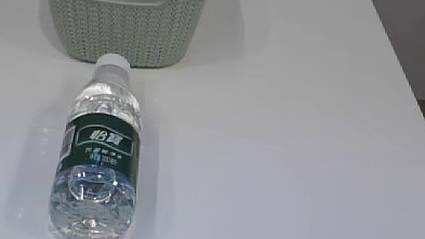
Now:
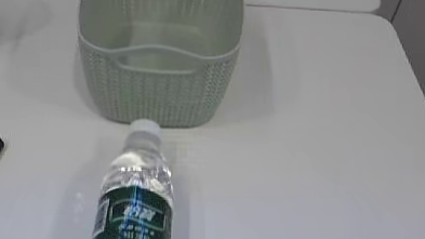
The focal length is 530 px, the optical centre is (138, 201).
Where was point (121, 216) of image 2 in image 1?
[88, 140]
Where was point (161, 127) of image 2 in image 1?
[129, 64]
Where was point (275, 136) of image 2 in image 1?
[243, 78]
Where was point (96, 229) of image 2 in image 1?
[62, 154]
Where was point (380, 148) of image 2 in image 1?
[346, 90]
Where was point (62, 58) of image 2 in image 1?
[27, 0]
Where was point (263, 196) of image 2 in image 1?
[231, 133]
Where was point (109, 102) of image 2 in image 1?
[76, 38]
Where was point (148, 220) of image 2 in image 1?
[115, 144]
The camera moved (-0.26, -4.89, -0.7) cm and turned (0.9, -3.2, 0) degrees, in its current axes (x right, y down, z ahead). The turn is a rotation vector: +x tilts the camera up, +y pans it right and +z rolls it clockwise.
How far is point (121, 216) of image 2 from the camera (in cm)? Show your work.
Same point in image 1: (88, 140)
Lens distortion: small
Corrected for the turn = (88, 140) rotated by (-0.9, 3.2, 0) degrees = (118, 149)
Shift in y = 149 − 216 = -67 px
Pixels from centre = 149 − 201 = -52 px
Depth = (focal length × move down − pixels from centre × move ahead) ÷ shift = (530 × (-4.89) − (-52) × (-0.7)) ÷ (-67) = (-2591.7 − 36.4) ÷ (-67) = -2628.1 ÷ (-67) = 39.2 cm
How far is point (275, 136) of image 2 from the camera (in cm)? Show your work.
Same point in image 1: (243, 78)
Lens distortion: small
Corrected for the turn = (243, 78) rotated by (-0.9, 3.2, 0) degrees = (274, 85)
Shift in y = 85 − 136 = -51 px
Pixels from centre = 85 − 201 = -116 px
Depth = (focal length × move down − pixels from centre × move ahead) ÷ shift = (530 × (-4.89) − (-116) × (-0.7)) ÷ (-51) = (-2591.7 − 81.2) ÷ (-51) = -2672.9 ÷ (-51) = 52.4 cm
